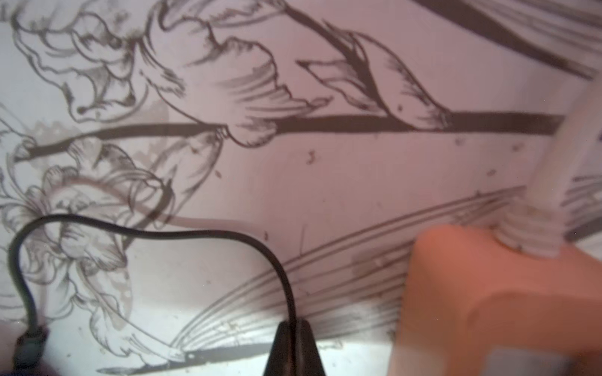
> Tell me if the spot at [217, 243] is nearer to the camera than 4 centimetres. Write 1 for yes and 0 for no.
0
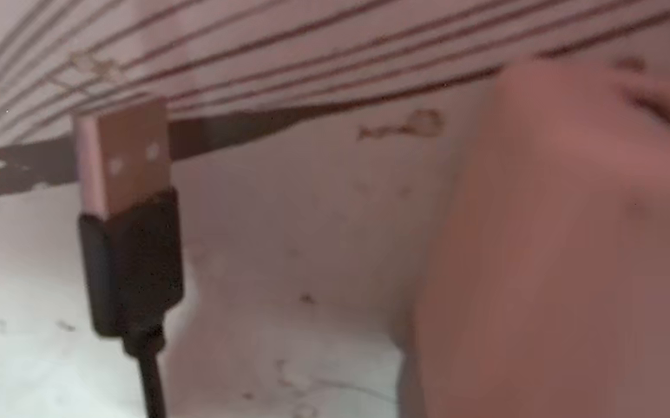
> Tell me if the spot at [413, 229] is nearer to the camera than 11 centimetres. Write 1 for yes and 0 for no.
1
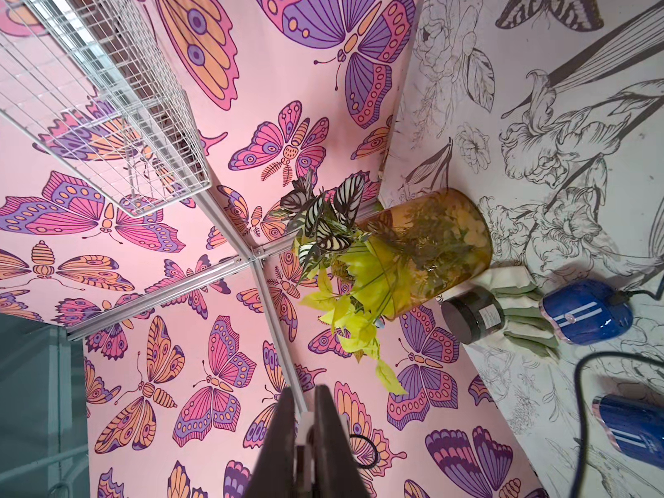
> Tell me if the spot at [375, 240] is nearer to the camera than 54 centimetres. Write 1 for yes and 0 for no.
1
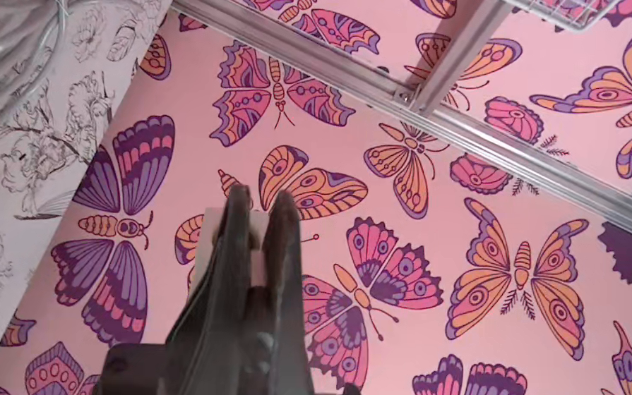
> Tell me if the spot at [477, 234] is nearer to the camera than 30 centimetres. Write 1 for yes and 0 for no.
0
